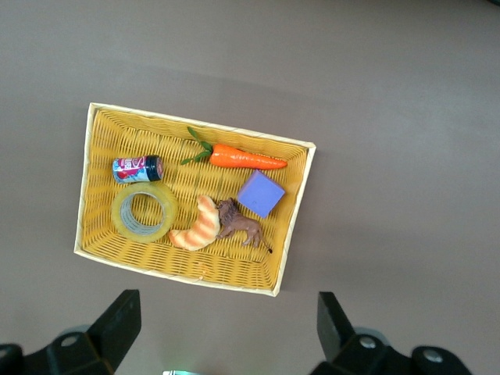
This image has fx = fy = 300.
What is the yellow basket at <195, 125>'s position relative to the fingertips, in the tool frame, in mm? Tell me briefly.
The yellow basket at <195, 125> is 81 millimetres to the left, 126 millimetres up and 368 millimetres forward.
